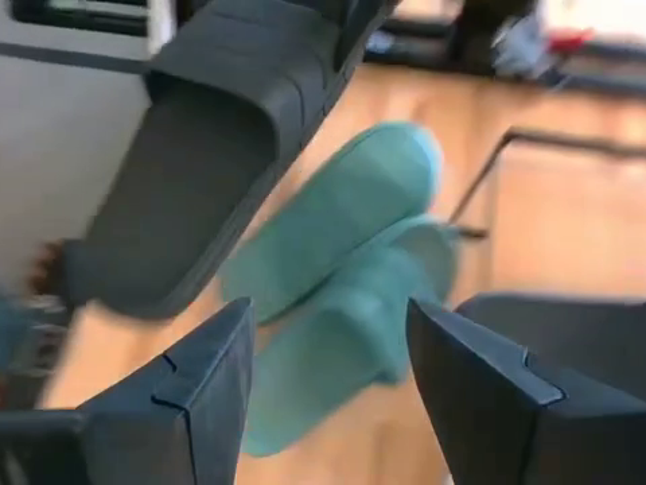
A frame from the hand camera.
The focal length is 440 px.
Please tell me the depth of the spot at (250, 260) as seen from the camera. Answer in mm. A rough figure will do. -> 426mm
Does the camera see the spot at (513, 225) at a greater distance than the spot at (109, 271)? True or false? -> True
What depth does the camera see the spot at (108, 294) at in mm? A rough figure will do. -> 213mm
